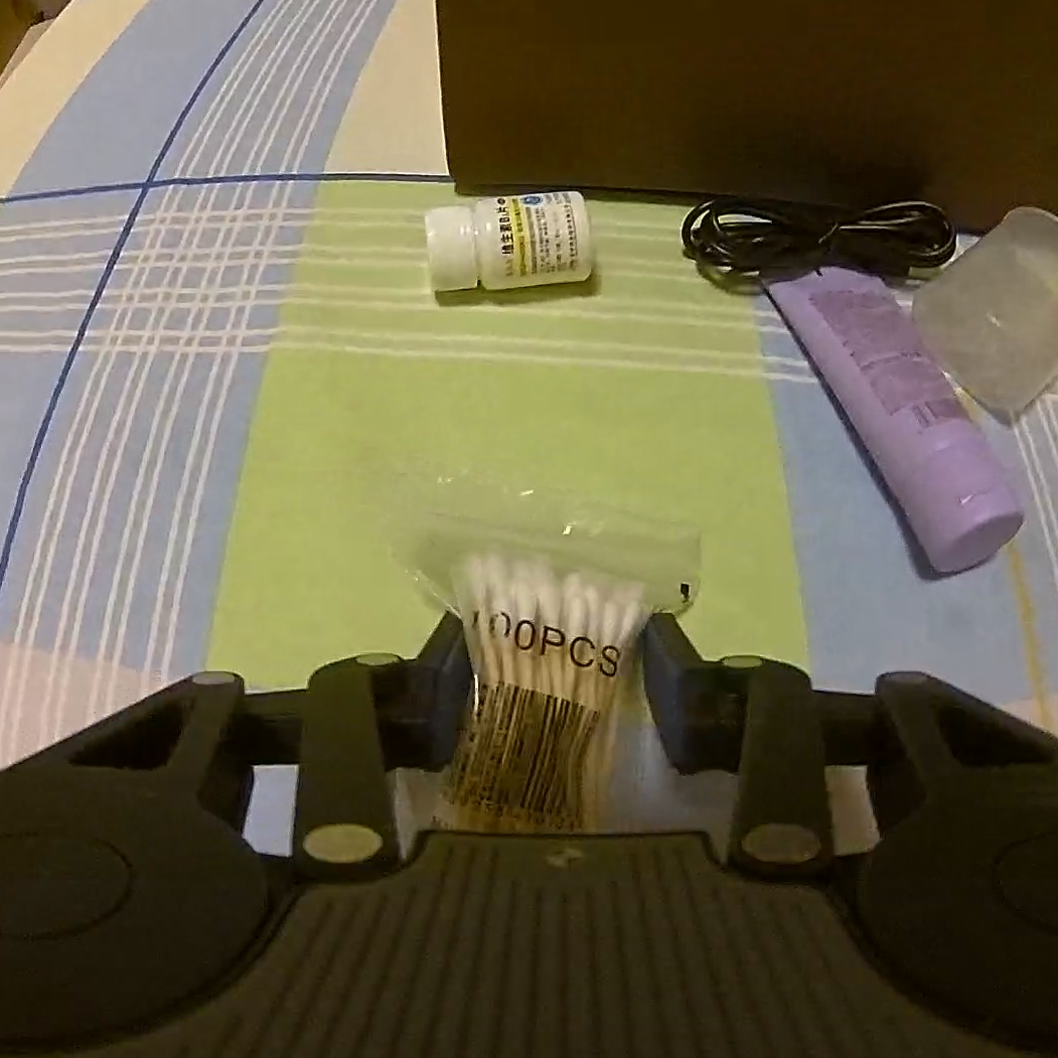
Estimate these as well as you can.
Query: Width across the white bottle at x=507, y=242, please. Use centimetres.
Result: 2.6
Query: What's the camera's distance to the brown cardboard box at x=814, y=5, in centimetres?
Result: 17.2
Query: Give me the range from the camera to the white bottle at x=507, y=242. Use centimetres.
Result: 20.4
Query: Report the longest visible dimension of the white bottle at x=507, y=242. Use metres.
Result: 0.046
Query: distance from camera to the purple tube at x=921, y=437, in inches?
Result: 7.0
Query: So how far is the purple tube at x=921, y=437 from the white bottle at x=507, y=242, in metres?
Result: 0.123
